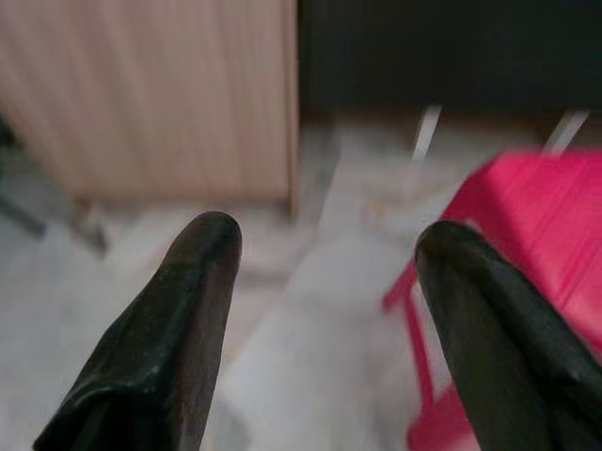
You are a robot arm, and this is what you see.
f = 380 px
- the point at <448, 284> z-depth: 0.087 metres.
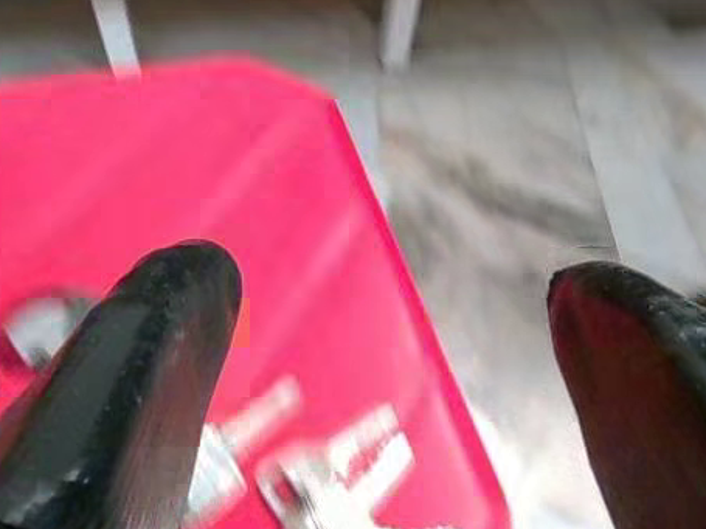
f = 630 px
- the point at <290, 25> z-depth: 0.976 metres.
